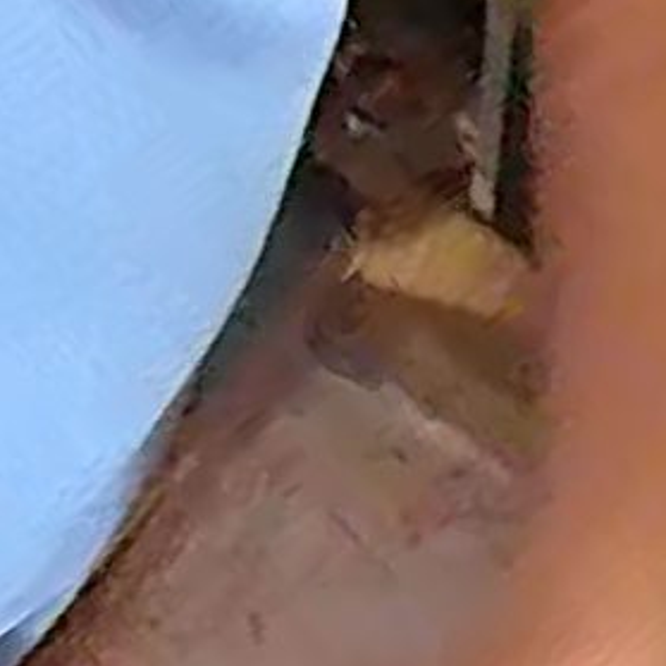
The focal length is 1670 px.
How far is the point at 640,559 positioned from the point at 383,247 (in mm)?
196

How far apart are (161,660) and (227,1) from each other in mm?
277

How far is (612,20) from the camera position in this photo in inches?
14.26

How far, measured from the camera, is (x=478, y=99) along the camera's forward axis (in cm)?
44.3

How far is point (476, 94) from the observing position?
0.443 meters

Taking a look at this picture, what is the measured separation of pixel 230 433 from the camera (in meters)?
0.536

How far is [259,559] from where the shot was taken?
0.527 metres

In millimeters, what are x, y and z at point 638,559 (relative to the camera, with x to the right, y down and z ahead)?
(55, 41, 296)

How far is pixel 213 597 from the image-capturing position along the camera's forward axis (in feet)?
1.714

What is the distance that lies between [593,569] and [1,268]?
0.380 ft

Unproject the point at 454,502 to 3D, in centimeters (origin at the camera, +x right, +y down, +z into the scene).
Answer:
(3.8, 5.3, 52.6)

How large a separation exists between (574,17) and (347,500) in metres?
0.207

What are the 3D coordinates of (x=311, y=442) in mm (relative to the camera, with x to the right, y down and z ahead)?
(-7, 35, 534)

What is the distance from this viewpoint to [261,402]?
1.764ft

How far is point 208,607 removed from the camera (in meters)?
0.521

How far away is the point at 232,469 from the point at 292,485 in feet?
0.064

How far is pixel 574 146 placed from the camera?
0.368 m

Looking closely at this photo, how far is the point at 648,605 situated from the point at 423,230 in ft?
0.628
